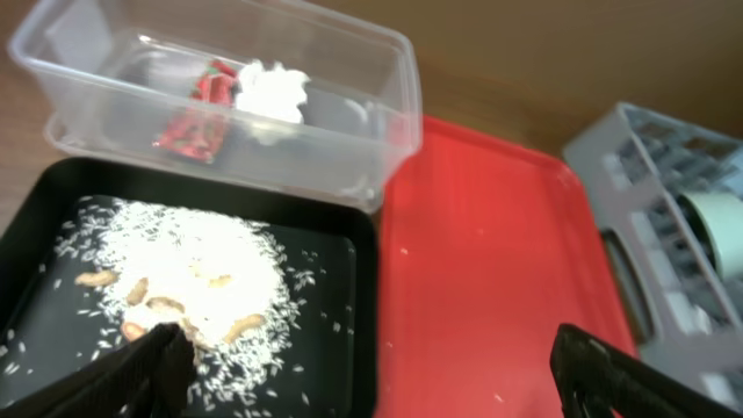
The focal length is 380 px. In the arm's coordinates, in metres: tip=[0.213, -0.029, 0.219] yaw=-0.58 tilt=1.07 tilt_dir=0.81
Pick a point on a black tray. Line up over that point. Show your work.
Black tray: at (326, 228)
Where the gripper would land: below the image
Error right in the image ≈ 0.027 m
Error up in the image ≈ 0.166 m
Image right, in the arm's axes = (cos(yaw), sin(yaw)) = (cos(-0.58), sin(-0.58)) = (0.836, -0.548)
Image up, in the arm's axes = (-sin(yaw), cos(yaw)) = (0.548, 0.836)
Move = error right × image right + error up × image up = 0.027 × (0.836, -0.548) + 0.166 × (0.548, 0.836) = (0.114, 0.124) m
New position = tip + move = (0.213, -0.029) + (0.114, 0.124) = (0.327, 0.095) m
Length of the move = √(0.114² + 0.124²) = 0.168 m
Lined up to begin with (within 0.02 m)? 0.168 ≥ 0.02, so no
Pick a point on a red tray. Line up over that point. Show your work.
Red tray: at (496, 273)
Where the gripper would land: below the image
Error right in the image ≈ 0.220 m
Error up in the image ≈ 0.149 m
Image right, in the arm's axes = (cos(yaw), sin(yaw)) = (cos(-0.58), sin(-0.58)) = (0.836, -0.548)
Image up, in the arm's axes = (-sin(yaw), cos(yaw)) = (0.548, 0.836)
Move = error right × image right + error up × image up = 0.220 × (0.836, -0.548) + 0.149 × (0.548, 0.836) = (0.266, 0.004) m
New position = tip + move = (0.213, -0.029) + (0.266, 0.004) = (0.479, -0.025) m
Length of the move = √(0.266² + 0.004²) = 0.266 m
Lined up to begin with (within 0.02 m)? 0.266 ≥ 0.02, so no
